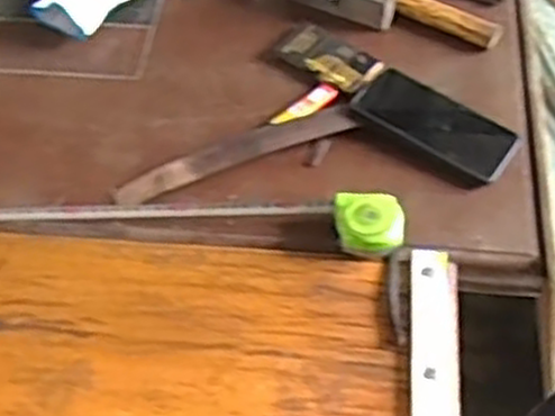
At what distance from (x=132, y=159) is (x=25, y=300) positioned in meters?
0.171

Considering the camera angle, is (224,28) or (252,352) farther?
(224,28)

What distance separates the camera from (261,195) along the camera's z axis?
81.8cm

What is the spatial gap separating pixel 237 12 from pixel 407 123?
251 millimetres

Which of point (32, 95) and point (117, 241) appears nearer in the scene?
point (117, 241)

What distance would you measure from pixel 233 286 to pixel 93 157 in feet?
0.651

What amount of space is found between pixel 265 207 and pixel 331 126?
112 millimetres

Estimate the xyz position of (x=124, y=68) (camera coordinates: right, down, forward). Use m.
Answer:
(-0.162, -0.148, 0.919)

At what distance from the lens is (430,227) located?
2.608 feet

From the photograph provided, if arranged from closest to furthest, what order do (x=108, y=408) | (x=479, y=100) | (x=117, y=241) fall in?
(x=108, y=408) → (x=117, y=241) → (x=479, y=100)

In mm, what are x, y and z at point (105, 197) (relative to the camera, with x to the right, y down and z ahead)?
(-162, -10, 821)

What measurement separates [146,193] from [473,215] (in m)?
0.303

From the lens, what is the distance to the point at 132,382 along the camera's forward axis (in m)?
0.725

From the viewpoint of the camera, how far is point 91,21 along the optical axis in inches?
36.96

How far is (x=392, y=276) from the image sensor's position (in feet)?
2.519

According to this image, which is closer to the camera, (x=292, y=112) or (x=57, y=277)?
(x=57, y=277)

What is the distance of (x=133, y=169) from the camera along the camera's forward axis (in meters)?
0.846

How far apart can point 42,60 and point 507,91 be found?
0.490 meters

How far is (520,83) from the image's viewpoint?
90.1 centimetres

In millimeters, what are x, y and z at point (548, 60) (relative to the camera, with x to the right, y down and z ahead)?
(596, -325, 1891)

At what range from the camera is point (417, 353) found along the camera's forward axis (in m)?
0.725

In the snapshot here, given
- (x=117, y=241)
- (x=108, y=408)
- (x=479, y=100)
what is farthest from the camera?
(x=479, y=100)

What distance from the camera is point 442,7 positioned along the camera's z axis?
94.2cm
